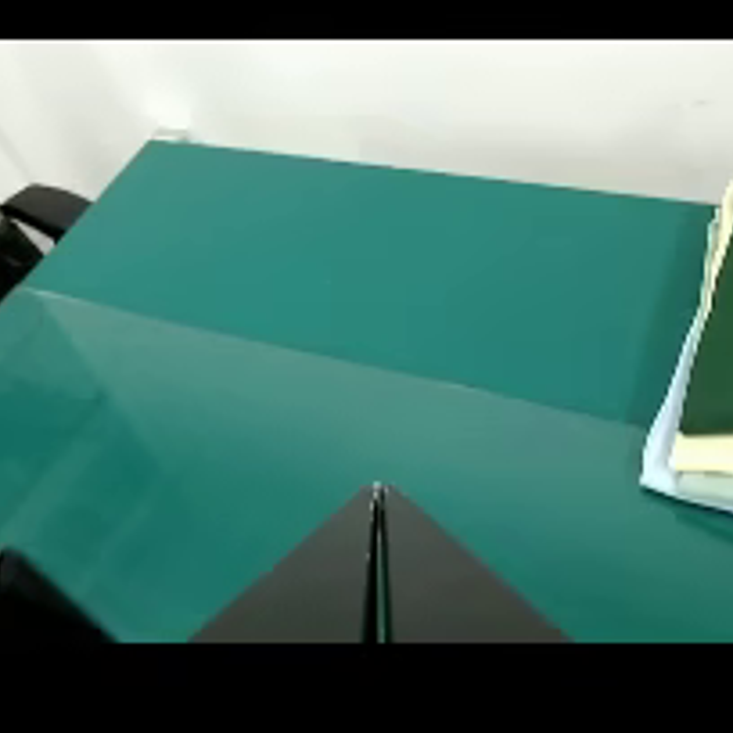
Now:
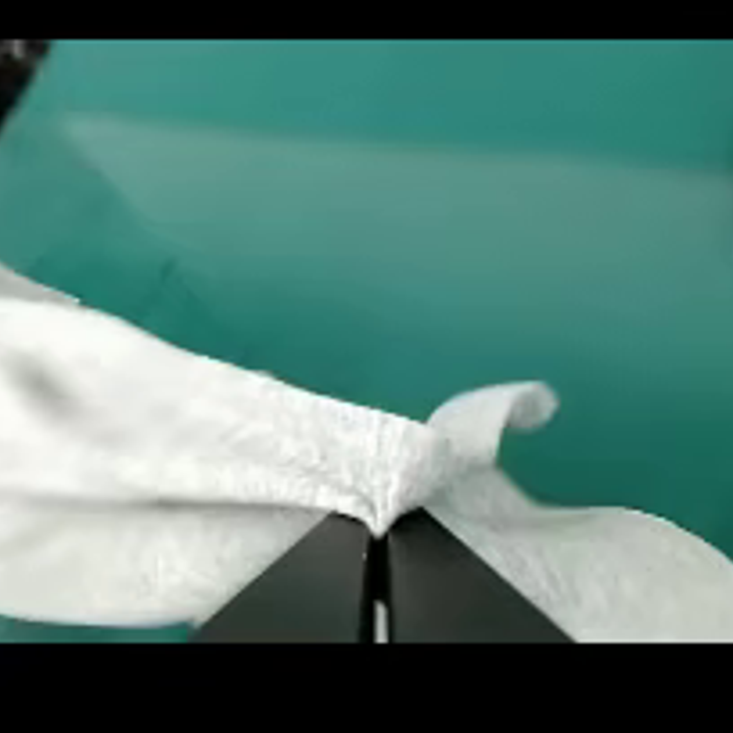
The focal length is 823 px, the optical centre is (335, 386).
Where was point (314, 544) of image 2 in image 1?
on the gripper
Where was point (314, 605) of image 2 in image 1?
on the gripper
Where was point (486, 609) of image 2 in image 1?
on the gripper
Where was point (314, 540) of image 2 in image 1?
on the gripper
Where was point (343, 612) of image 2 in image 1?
on the gripper
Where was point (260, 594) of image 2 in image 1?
on the gripper
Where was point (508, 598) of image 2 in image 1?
on the gripper
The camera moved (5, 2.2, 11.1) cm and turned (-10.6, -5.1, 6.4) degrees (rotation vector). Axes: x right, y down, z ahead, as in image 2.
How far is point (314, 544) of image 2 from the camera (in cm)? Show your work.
Same point in image 1: it moves with the camera, so can't triangulate
Depth ≈ 13.5 cm
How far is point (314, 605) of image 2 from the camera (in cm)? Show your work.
Same point in image 1: it moves with the camera, so can't triangulate
Depth ≈ 11.2 cm
